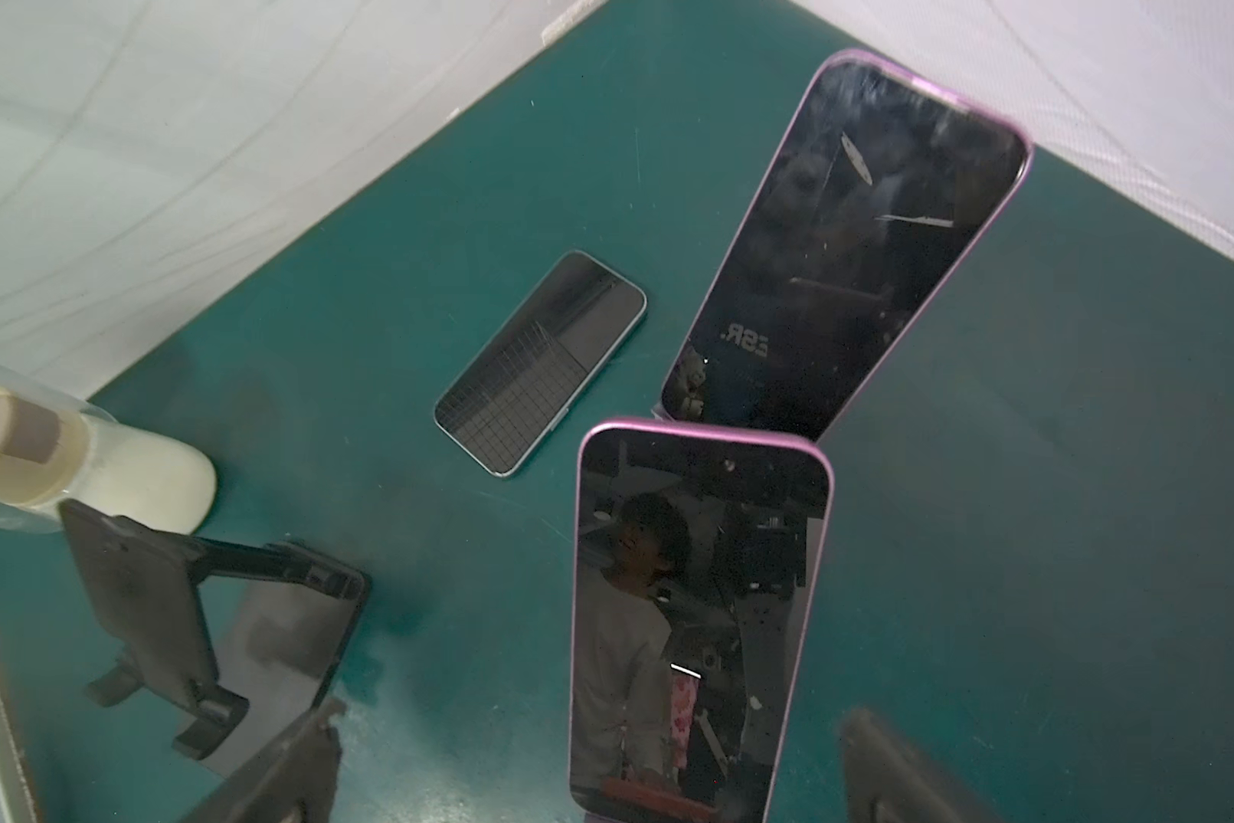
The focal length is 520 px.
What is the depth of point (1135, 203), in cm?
33.4
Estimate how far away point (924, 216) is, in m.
0.173
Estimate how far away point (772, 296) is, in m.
0.209
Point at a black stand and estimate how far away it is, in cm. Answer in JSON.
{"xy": [142, 569], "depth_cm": 20.2}
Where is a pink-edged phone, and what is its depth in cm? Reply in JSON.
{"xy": [703, 506], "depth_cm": 15.1}
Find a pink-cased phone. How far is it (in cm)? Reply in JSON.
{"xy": [918, 81], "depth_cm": 16.1}
